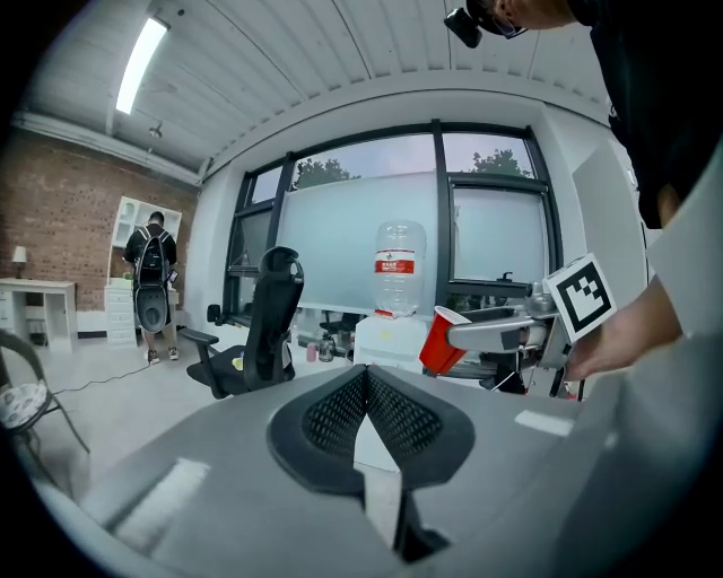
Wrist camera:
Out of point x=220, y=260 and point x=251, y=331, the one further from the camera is point x=220, y=260.
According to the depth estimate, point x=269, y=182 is 1.866 metres from the camera.
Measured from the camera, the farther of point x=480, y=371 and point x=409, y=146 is point x=409, y=146.
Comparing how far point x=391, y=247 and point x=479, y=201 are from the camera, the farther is point x=479, y=201.
